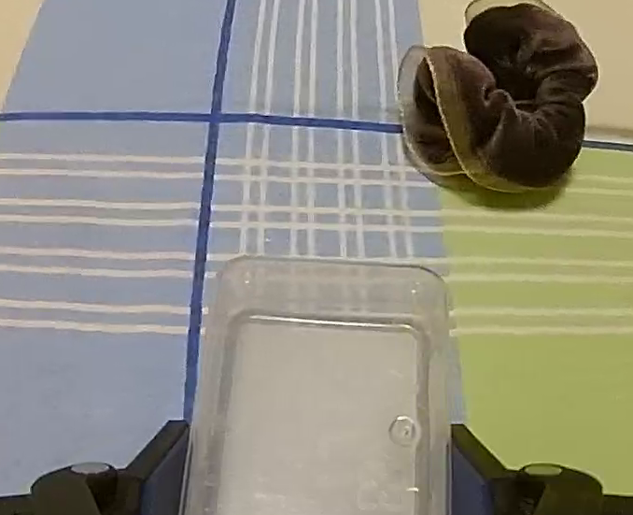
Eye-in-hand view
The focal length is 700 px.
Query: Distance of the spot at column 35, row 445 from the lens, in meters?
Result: 0.165 m.
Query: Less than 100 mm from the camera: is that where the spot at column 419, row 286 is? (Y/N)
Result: N.
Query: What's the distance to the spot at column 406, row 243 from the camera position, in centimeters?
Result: 20.6 cm.
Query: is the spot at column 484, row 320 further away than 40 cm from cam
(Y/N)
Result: N.
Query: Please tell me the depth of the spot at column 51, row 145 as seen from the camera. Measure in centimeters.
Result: 21.4 cm.
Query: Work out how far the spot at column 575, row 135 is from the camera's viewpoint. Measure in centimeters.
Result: 20.7 cm.
